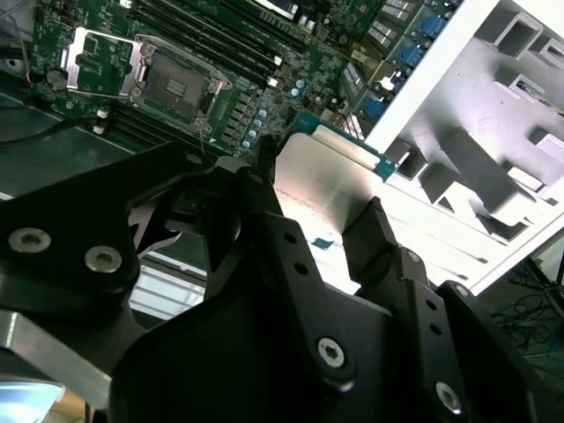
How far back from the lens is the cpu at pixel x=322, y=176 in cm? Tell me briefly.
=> The depth at the cpu at pixel x=322, y=176 is 14.7 centimetres.
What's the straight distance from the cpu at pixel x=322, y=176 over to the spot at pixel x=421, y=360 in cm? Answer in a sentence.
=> From the cpu at pixel x=322, y=176 to the spot at pixel x=421, y=360 it is 8.7 centimetres.
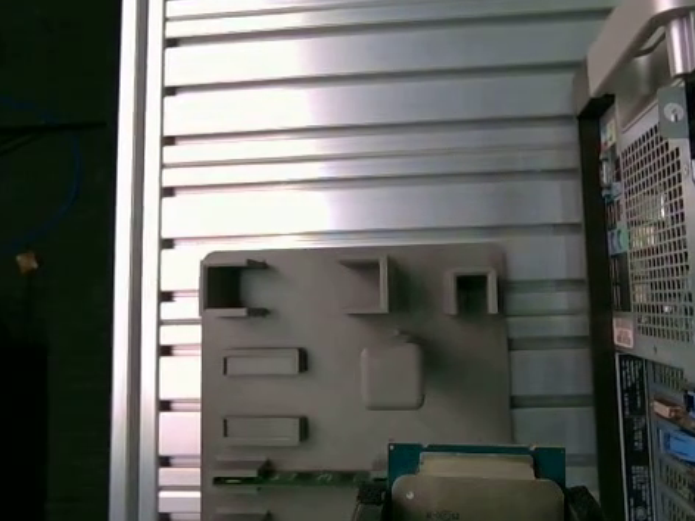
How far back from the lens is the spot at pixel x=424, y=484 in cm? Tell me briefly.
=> The depth at the spot at pixel x=424, y=484 is 13.2 centimetres.
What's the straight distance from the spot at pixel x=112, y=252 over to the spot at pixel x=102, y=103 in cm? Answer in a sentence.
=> From the spot at pixel x=112, y=252 to the spot at pixel x=102, y=103 it is 35.0 centimetres.
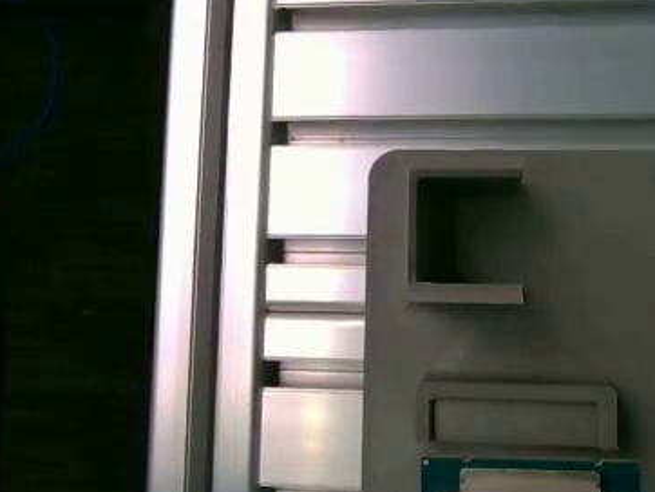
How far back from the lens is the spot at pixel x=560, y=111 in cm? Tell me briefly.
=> The depth at the spot at pixel x=560, y=111 is 22.2 centimetres.
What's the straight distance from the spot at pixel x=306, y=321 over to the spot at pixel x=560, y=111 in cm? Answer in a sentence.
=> From the spot at pixel x=306, y=321 to the spot at pixel x=560, y=111 it is 10.7 centimetres.
